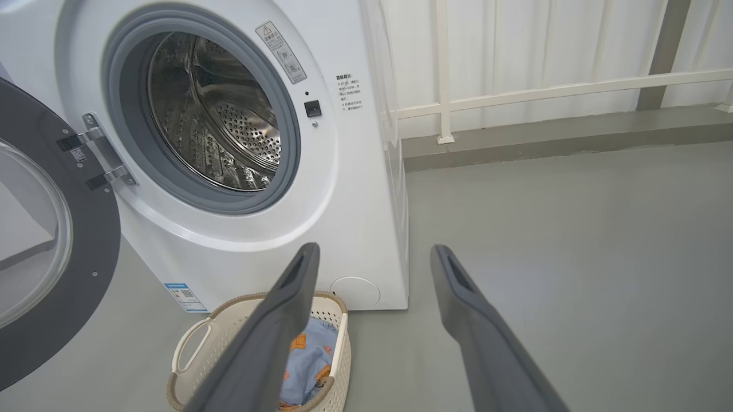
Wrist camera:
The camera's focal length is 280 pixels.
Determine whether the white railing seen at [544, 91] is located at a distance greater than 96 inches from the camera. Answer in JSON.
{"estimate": false}

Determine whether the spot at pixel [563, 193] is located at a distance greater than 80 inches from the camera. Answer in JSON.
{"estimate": false}

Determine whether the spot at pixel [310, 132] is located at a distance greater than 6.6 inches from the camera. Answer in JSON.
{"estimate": true}

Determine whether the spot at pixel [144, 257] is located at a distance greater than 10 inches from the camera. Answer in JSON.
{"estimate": true}

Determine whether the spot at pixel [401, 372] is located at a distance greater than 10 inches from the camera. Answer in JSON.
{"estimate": true}

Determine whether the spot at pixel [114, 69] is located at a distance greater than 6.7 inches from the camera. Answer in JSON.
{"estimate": true}

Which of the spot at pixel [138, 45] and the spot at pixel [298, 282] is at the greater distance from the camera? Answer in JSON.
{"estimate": "spot at pixel [138, 45]"}

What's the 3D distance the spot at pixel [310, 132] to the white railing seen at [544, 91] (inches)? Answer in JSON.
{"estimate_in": 40.2}

